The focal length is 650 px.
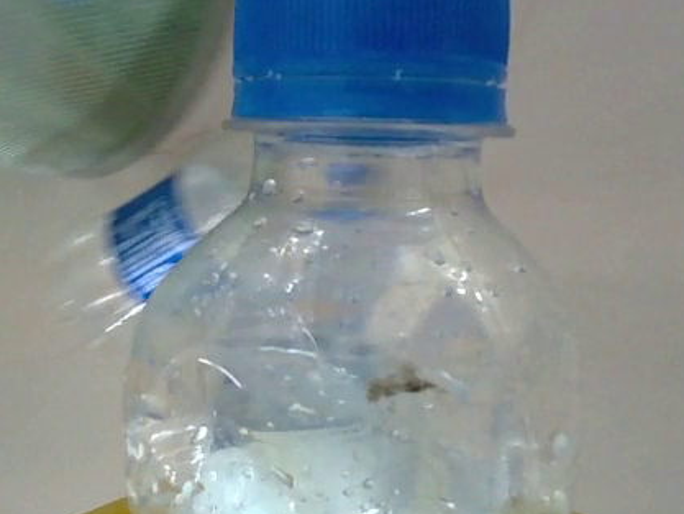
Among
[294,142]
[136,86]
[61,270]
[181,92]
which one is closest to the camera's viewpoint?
[294,142]

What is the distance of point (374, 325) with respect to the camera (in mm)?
59

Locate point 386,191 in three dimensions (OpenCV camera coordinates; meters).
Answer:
(0.004, -0.006, 0.064)

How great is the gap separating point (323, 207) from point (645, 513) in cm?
20.4

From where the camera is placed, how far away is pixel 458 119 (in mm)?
63

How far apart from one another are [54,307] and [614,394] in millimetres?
313

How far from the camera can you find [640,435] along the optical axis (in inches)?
8.55

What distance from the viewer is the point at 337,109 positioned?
0.201 ft

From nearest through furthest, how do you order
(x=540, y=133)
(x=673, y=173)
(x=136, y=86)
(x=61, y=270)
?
(x=673, y=173), (x=540, y=133), (x=136, y=86), (x=61, y=270)

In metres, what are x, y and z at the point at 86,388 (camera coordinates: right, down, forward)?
(-0.146, 0.075, 0.362)

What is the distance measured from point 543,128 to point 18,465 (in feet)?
1.17

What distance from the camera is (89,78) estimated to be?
290 mm

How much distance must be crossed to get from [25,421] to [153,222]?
8.08 inches

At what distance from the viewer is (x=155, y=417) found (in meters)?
0.06

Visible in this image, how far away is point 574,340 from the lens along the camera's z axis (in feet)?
0.76

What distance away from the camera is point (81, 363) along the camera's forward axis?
366mm

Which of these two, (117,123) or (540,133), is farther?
(117,123)

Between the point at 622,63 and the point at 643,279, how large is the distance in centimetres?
7.8

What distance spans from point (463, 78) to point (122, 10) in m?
0.26

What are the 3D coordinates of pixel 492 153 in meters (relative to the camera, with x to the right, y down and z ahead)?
(0.059, -0.040, 0.256)

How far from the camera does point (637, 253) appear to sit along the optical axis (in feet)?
0.74

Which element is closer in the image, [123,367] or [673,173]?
[673,173]

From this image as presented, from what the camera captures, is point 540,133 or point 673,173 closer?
point 673,173
